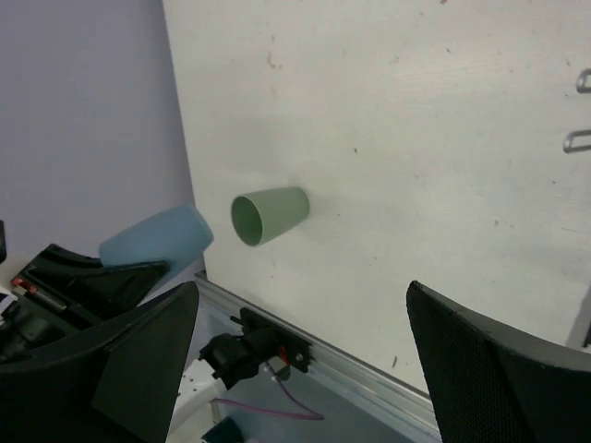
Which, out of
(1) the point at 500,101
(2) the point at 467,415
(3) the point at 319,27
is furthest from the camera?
(3) the point at 319,27

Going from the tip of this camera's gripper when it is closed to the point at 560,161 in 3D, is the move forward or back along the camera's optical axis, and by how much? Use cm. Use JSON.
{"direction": "forward", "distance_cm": 17.9}

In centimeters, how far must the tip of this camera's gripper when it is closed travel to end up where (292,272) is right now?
51.3

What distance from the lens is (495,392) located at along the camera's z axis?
0.076 metres

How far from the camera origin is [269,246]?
68.4 cm

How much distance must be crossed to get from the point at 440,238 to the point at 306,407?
1.640 feet

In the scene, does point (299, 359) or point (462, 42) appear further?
point (299, 359)

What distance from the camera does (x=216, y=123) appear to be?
690 millimetres

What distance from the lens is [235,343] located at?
0.666 m

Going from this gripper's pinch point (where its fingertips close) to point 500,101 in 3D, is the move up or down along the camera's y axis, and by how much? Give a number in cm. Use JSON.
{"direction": "up", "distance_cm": 13.9}

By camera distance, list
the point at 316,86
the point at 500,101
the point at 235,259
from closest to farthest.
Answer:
the point at 500,101 → the point at 316,86 → the point at 235,259

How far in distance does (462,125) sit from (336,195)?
202 mm

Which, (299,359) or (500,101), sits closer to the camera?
(500,101)

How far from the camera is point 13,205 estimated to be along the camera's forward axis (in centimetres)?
63.0

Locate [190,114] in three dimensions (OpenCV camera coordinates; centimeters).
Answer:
(-23.0, -23.1, 74.2)

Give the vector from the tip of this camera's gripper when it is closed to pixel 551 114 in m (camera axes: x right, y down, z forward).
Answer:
(0.225, -0.119, 0.173)

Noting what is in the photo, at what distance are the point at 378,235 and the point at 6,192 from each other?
2.068ft

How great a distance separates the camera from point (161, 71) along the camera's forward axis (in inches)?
30.07

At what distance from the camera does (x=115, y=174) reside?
74.2 cm

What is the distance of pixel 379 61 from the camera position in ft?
1.391

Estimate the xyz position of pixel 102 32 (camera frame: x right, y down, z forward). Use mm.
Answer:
(-374, -364, 670)

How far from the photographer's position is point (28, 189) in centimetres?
64.0

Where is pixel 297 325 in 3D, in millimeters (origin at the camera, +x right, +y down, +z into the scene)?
(-10, 187, 693)

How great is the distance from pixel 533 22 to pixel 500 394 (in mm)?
358

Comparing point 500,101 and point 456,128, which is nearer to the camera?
point 500,101

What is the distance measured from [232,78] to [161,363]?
59.3cm

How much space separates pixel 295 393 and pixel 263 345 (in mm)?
149
